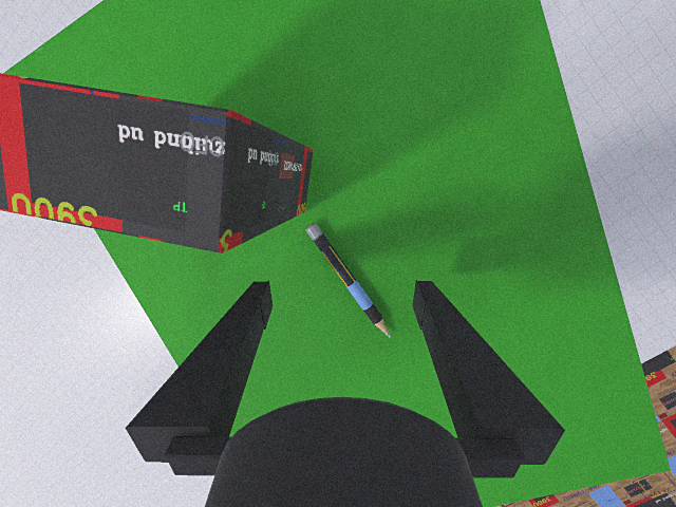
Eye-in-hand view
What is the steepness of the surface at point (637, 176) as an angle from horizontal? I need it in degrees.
0 degrees
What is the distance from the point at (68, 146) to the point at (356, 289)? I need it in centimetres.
14.4 cm
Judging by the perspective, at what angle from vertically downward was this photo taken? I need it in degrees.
15 degrees
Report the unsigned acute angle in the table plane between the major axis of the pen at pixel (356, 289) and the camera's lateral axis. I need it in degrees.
55 degrees
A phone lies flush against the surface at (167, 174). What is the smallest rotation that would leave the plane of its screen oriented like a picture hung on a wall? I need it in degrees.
90 degrees
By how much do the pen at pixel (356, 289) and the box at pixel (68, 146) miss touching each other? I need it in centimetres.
0.8 cm
